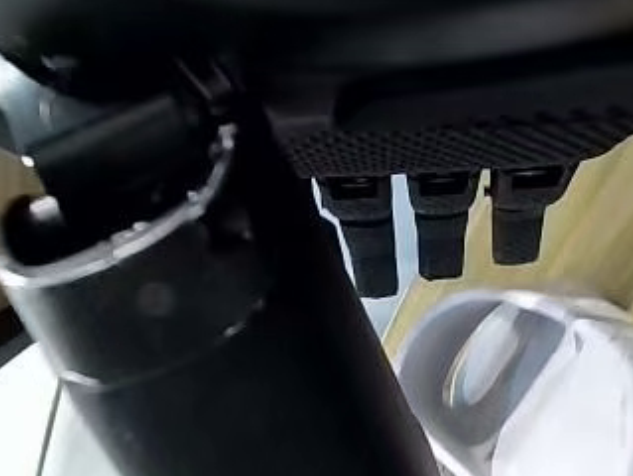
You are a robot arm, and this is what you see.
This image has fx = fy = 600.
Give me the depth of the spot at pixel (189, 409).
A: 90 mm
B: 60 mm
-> B
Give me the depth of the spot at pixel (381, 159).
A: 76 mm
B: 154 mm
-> A
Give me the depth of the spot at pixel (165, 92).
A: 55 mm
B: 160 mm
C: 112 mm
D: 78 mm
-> A
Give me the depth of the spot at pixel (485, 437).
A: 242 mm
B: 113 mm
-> A
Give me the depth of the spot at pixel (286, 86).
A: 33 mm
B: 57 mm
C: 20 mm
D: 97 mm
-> B
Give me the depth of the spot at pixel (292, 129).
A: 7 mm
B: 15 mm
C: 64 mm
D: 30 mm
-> C
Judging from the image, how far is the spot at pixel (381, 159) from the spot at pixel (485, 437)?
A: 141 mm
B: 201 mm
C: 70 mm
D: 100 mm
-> B
